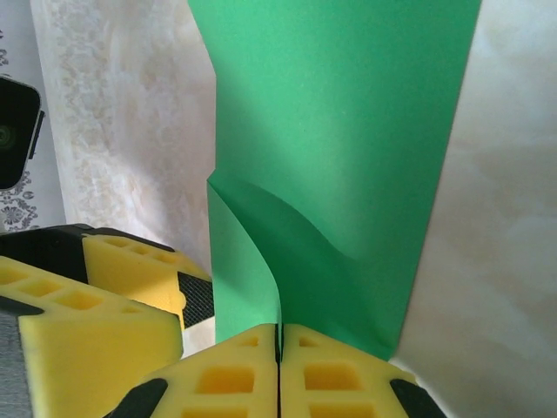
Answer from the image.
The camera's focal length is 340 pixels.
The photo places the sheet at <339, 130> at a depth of 9.3 centimetres.
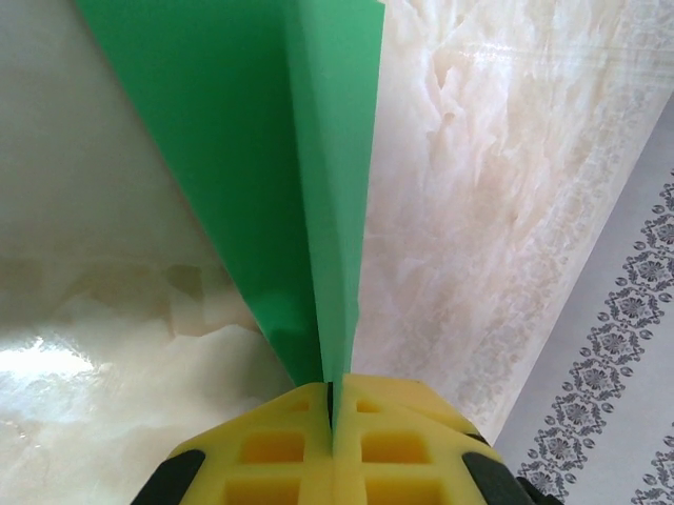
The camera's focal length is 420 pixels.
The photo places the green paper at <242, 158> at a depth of 10.0 centimetres.
